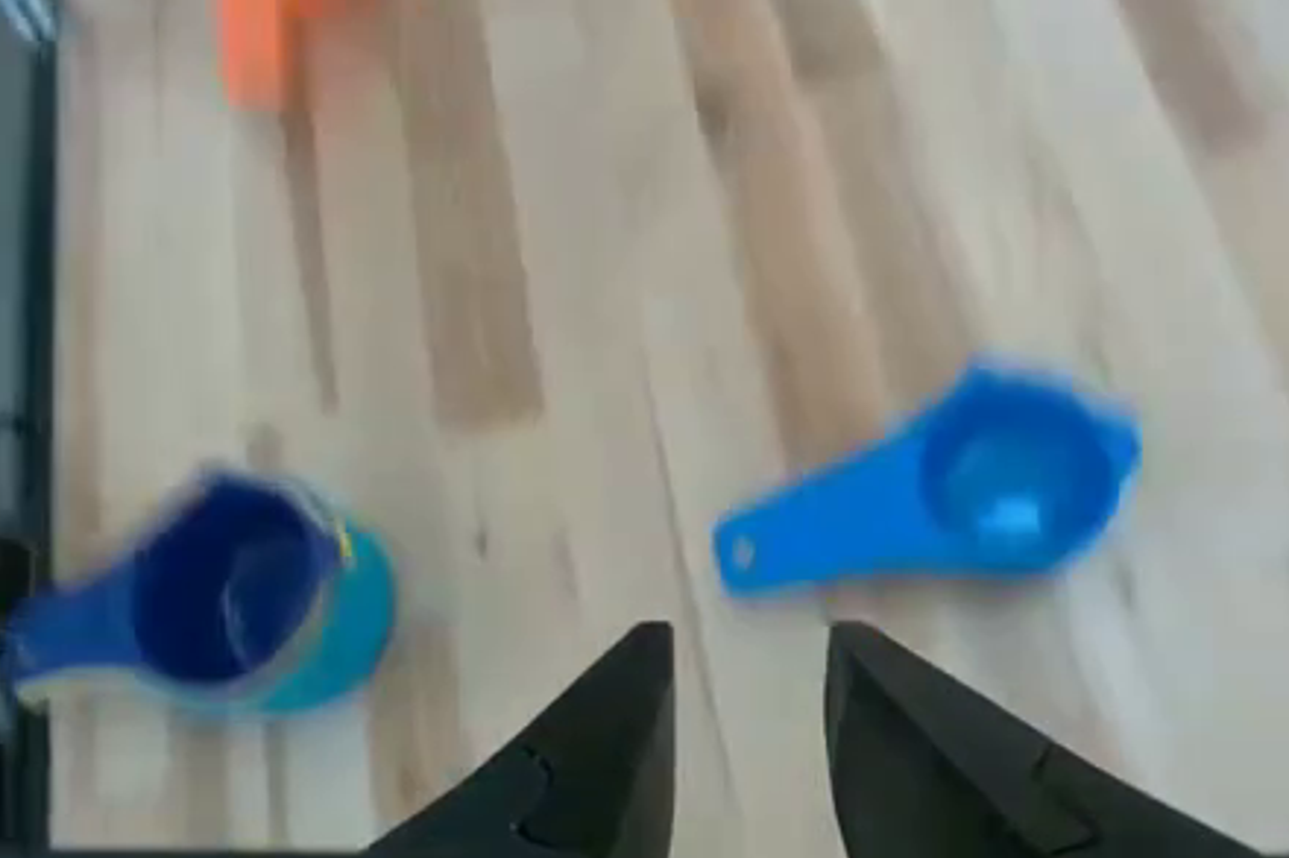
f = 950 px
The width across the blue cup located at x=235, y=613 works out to 4.3 inches.
